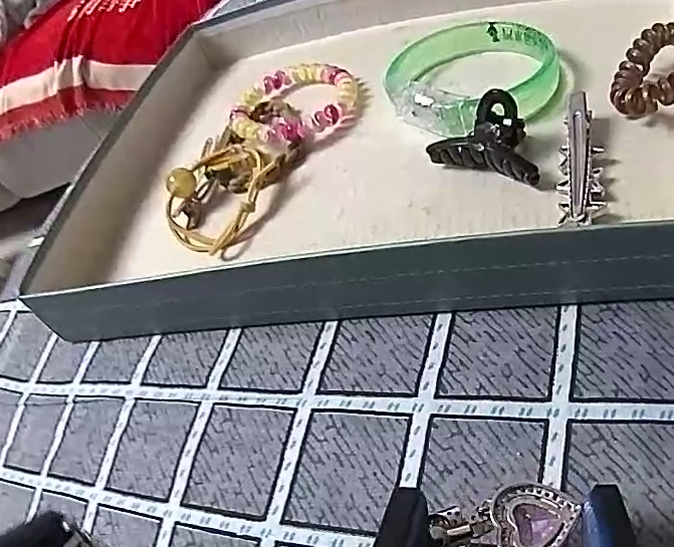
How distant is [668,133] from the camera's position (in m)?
0.204

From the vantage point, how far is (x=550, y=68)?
0.744 feet

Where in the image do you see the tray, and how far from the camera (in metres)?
[418, 280], 0.181 metres

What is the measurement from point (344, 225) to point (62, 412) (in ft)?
0.463

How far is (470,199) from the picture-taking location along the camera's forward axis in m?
0.216

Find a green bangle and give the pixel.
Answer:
(478,69)

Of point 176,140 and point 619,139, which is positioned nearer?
point 619,139

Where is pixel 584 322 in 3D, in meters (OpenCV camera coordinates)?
(0.072, 0.014, 0.171)

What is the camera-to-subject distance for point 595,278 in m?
0.163

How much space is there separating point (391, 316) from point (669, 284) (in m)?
0.088

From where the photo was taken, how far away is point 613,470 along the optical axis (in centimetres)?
14.0

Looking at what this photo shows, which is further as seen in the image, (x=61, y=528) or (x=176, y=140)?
(x=176, y=140)

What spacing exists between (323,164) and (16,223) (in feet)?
5.459

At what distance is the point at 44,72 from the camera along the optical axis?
3.423 feet

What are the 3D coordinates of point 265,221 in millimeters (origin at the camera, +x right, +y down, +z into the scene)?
(-29, -21, 251)

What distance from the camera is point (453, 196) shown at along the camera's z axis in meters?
0.219

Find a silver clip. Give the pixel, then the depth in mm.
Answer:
[584, 165], 196 mm

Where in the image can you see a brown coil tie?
[664, 69]

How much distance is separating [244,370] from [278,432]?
30 mm

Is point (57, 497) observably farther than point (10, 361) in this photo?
No

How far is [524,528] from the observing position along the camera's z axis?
0.115m
